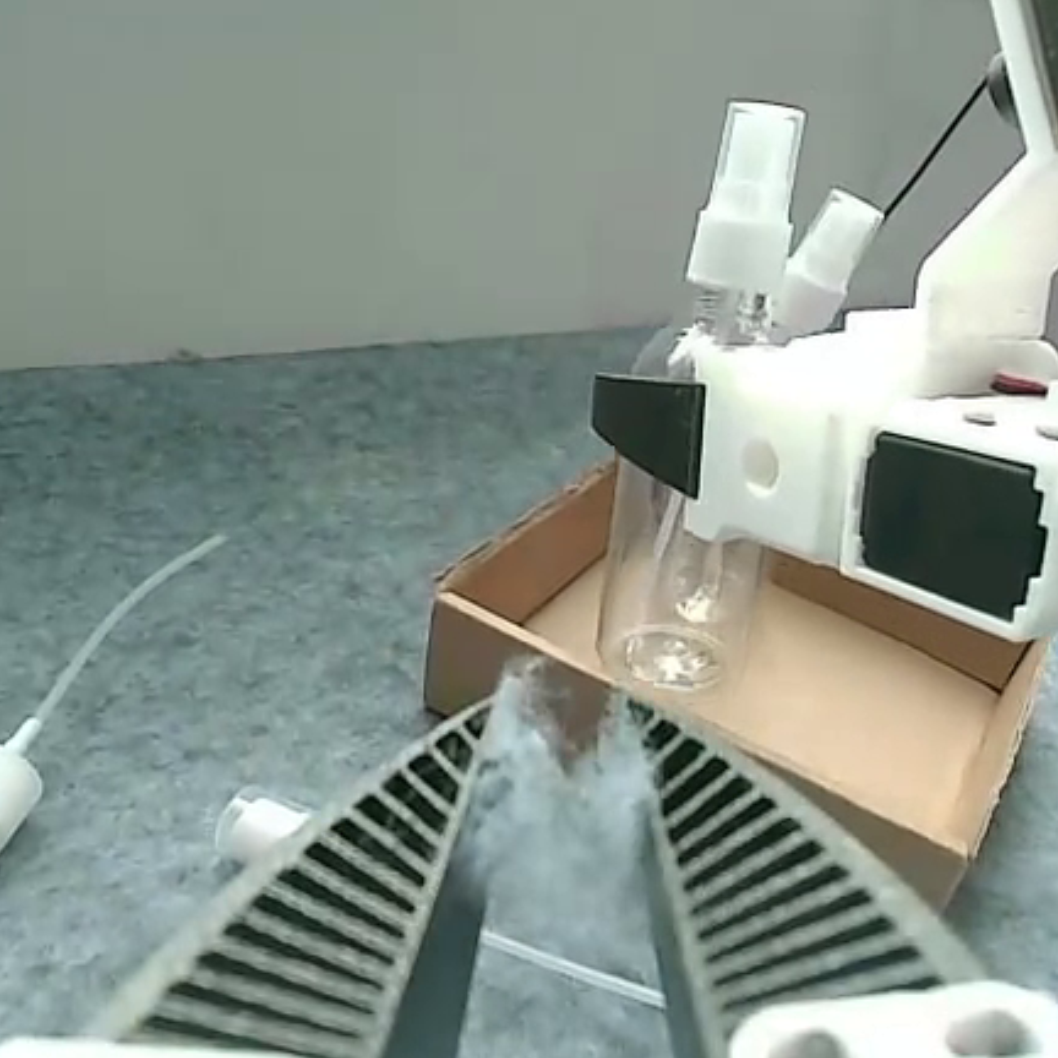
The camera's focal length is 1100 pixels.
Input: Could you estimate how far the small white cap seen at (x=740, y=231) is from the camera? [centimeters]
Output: around 25.6 centimeters
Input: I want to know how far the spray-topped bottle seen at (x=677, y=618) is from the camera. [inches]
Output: around 11.8 inches
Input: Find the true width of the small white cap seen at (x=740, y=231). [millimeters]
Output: around 18 millimeters
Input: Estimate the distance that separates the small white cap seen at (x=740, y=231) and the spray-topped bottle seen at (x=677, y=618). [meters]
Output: around 0.103 meters
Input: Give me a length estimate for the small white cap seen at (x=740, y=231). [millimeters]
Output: around 41 millimeters
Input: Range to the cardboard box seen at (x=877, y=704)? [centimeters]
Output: around 37.1 centimeters
